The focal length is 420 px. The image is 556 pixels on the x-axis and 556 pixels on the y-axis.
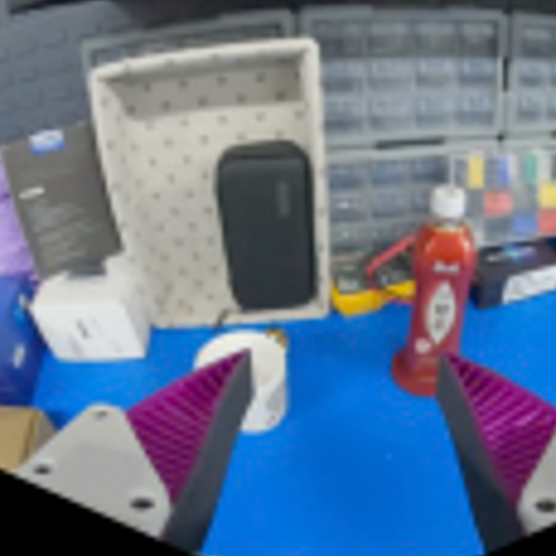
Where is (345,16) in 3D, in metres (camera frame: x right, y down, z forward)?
(0.074, -0.308, 0.429)

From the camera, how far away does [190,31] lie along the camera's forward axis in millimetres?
443

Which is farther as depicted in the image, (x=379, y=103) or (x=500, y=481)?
(x=379, y=103)

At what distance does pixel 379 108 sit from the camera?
50.4cm

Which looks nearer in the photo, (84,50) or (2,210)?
(84,50)

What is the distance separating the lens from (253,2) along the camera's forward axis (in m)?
0.55

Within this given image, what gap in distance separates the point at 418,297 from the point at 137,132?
0.39 metres

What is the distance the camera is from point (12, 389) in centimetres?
44.3

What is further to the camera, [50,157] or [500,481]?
[50,157]

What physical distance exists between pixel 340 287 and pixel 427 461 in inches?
10.33

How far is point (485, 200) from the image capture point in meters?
0.53

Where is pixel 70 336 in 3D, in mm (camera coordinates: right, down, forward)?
(-282, 90, 519)

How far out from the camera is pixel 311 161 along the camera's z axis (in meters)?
0.46

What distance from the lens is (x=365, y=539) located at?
0.32 m

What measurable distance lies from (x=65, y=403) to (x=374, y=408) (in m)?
0.38

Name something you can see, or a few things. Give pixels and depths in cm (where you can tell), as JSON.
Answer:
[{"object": "small white cup", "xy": [268, 394], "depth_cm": 39.0}, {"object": "red bottle-like vessel", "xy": [432, 297], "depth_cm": 38.9}, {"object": "blue table", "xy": [331, 485], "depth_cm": 37.0}, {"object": "dark window", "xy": [268, 229]}]

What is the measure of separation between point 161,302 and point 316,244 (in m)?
0.24

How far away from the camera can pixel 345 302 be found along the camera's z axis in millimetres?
553
